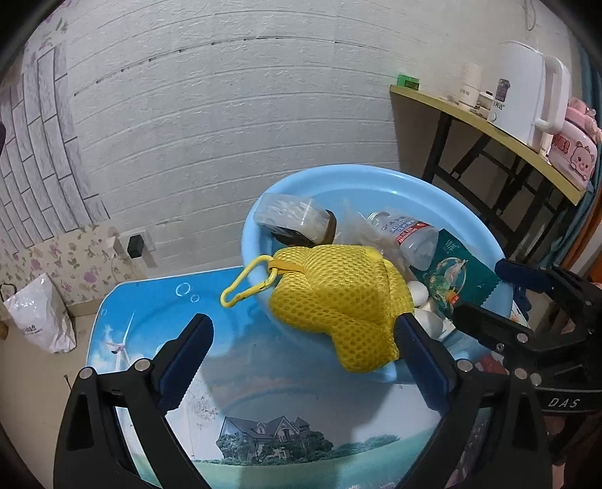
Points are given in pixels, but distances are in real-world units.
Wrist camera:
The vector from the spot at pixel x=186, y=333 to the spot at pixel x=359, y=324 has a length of 79mm.
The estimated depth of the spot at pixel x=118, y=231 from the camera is 559mm.
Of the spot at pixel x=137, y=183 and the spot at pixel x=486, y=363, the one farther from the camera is the spot at pixel x=137, y=183.
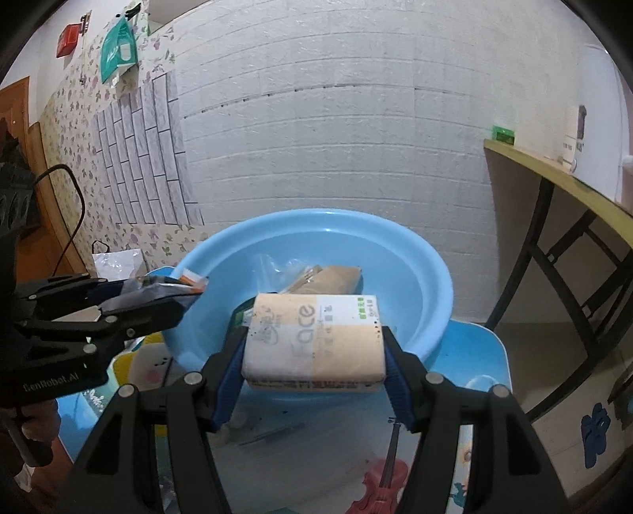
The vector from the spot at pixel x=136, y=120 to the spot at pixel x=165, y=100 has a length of 184mm.
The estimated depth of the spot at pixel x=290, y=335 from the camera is 105mm.
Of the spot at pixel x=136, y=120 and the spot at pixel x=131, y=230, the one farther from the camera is the spot at pixel x=131, y=230.
